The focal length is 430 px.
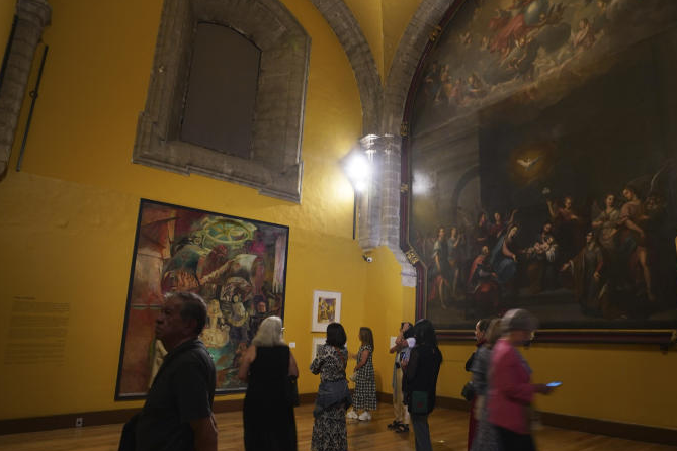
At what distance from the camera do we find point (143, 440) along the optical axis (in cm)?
183

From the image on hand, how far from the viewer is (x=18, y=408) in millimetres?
6084

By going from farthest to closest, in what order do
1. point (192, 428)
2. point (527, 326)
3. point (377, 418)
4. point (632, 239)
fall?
point (377, 418) → point (632, 239) → point (527, 326) → point (192, 428)

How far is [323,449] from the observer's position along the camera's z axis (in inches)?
171

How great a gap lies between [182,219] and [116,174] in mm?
1196

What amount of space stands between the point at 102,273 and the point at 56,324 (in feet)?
2.92

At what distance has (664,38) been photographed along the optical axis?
5872 mm

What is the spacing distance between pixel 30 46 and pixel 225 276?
430 centimetres

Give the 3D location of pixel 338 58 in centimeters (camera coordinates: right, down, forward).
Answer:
(8, -419, 1090)

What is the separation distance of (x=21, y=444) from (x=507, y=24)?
10.3 m

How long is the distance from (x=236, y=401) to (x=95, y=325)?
2.63 metres

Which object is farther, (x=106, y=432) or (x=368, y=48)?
(x=368, y=48)

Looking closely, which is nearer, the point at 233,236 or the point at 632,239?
the point at 632,239

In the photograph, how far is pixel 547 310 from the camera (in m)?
6.55

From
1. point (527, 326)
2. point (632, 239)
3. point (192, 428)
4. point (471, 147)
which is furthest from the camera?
point (471, 147)

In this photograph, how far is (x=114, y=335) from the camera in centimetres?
687

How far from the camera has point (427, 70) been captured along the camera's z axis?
34.3 ft

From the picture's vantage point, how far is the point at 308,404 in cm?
837

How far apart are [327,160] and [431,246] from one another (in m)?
3.12

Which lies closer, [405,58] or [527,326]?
[527,326]

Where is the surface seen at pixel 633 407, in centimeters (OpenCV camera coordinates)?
(408, 251, 532)

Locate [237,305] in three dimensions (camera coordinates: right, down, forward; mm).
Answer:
(-1762, 1461, 7932)

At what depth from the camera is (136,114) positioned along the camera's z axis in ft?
25.6
